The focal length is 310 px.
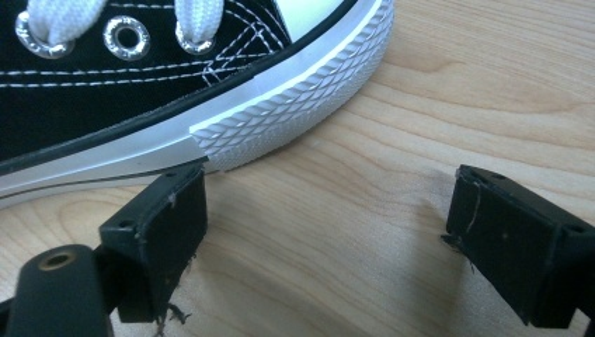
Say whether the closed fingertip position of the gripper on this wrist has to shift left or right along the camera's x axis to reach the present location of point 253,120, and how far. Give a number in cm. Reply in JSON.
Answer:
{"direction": "left", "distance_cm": 2.2}

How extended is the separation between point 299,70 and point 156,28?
0.125ft

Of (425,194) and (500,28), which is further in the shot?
(500,28)

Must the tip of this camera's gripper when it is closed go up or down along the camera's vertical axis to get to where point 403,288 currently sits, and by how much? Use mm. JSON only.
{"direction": "down", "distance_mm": 31}

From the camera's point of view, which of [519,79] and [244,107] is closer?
[244,107]

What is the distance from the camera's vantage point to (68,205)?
0.108 meters

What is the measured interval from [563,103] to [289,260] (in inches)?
5.08

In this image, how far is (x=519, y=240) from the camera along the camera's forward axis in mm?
67

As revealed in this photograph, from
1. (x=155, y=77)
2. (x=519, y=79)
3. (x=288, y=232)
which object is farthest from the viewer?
(x=519, y=79)

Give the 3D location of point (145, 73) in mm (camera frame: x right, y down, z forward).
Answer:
(-39, -24, 78)

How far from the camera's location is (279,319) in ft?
0.296

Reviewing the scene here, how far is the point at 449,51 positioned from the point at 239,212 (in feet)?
0.391

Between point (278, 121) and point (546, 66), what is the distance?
128 mm

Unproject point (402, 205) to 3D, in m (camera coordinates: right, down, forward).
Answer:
(0.036, 0.013, 0.106)

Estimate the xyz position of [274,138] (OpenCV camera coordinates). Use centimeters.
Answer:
(-0.7, -1.0, 10.0)

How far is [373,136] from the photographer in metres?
0.119

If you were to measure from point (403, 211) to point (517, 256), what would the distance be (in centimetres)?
3.9

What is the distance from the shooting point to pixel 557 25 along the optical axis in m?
0.147

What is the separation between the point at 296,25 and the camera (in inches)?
3.38

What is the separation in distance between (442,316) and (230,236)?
7.0 cm

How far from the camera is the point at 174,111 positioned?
81 millimetres

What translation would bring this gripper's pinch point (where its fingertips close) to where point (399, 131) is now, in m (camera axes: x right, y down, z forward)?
(0.031, -0.021, 0.008)

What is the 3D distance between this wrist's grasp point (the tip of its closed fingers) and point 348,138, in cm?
2.2

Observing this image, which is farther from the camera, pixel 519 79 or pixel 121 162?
pixel 519 79

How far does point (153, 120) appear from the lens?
8.1 cm

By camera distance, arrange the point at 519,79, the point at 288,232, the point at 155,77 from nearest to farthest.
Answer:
the point at 155,77
the point at 288,232
the point at 519,79

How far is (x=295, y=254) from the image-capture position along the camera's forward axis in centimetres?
9.9
